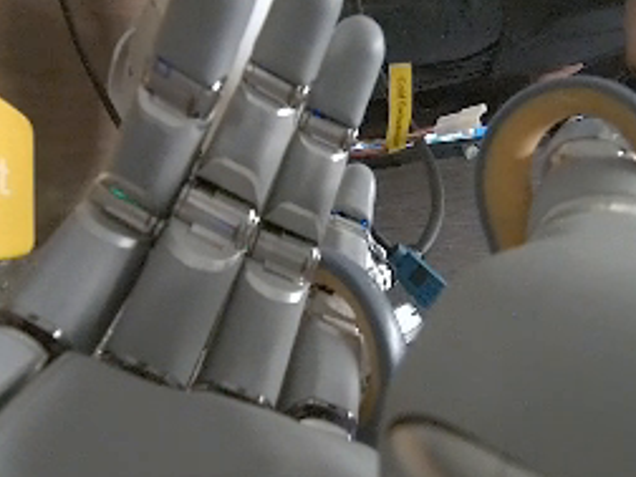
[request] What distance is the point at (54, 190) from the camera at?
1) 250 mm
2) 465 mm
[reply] 1
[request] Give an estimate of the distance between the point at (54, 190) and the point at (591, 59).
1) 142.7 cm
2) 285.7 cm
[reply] 1
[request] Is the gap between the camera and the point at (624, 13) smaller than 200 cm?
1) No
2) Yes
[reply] 2
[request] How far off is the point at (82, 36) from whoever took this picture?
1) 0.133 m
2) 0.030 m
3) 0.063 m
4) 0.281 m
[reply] 4
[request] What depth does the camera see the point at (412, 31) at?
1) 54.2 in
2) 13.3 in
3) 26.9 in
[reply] 1
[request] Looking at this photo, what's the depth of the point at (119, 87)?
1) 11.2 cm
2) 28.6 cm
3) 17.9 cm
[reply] 2
